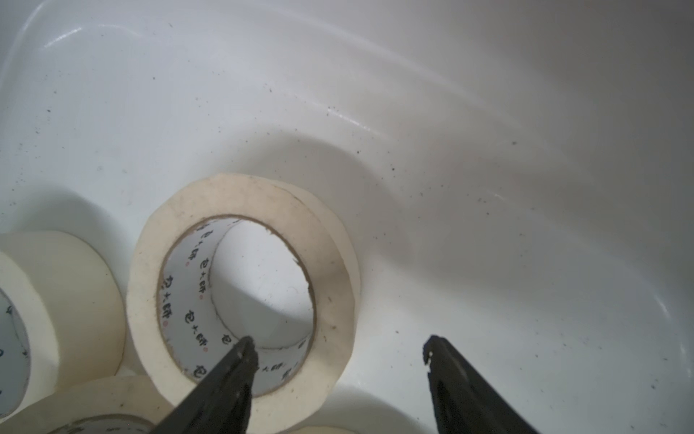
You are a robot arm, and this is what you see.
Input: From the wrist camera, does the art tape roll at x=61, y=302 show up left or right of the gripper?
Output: left
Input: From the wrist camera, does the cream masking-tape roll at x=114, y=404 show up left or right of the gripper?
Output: left
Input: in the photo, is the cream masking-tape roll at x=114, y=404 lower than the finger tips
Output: yes
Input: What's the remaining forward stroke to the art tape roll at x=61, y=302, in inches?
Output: 1.5 inches
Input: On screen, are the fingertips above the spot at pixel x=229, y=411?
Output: yes
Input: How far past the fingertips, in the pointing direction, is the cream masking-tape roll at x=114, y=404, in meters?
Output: 0.011 meters
